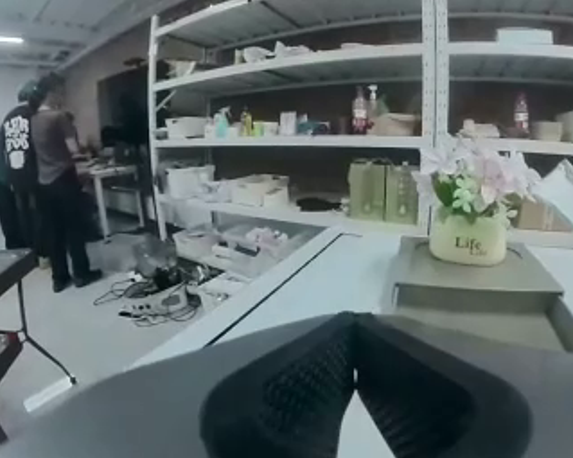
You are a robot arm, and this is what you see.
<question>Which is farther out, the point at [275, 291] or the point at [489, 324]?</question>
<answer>I think the point at [275, 291].</answer>
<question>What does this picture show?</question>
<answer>A gripper's dark jaws point over a white surface holding a pot of flowers on a grey box, with stocked white shelves behind and two people standing at the left of the room.</answer>
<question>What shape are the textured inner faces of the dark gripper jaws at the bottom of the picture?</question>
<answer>They are roughly triangular, narrowing to a point where they meet at the top.</answer>
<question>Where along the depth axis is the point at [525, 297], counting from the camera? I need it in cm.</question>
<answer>Close to 27.2 cm.</answer>
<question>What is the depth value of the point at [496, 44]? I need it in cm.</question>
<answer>The camera is 73.5 cm from the point at [496, 44].</answer>
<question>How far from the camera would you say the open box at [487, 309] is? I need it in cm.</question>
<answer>It's about 30.3 cm away.</answer>
